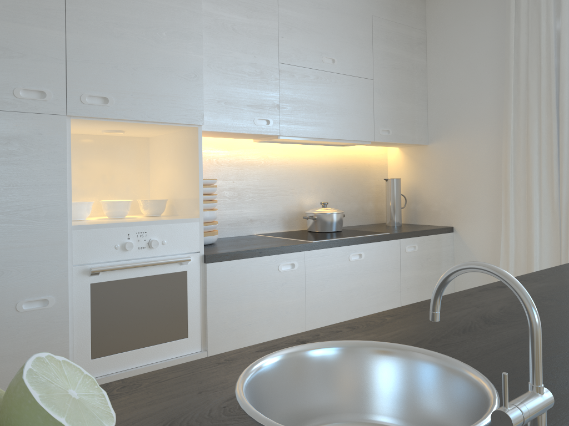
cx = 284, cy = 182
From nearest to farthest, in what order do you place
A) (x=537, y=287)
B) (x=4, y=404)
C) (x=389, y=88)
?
(x=4, y=404) < (x=537, y=287) < (x=389, y=88)

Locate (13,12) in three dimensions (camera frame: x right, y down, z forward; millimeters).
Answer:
(-987, -619, 1792)

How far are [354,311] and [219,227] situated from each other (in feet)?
3.10

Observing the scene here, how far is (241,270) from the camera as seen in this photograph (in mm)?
2390

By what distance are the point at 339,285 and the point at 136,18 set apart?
174cm

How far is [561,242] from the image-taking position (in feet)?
9.28

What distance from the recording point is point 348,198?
3690mm

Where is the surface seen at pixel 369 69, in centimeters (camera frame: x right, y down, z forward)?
(57, -75, 328)

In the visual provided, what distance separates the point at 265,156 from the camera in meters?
3.22

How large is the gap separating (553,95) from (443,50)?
915 mm

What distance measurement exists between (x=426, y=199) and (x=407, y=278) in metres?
0.76

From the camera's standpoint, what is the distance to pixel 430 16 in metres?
3.64

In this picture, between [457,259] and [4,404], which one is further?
[457,259]

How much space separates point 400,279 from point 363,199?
0.83 m

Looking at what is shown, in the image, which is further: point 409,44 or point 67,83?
point 409,44

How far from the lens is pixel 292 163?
11.0 feet

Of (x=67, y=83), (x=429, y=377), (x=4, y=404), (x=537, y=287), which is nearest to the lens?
(x=4, y=404)

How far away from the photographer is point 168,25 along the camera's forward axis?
217cm

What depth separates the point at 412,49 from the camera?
3568mm

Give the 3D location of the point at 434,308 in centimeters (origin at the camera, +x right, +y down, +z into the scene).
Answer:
(21, 17, 68)

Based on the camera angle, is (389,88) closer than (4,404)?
No

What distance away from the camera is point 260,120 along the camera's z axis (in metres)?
2.74

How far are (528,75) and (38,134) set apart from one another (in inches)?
108
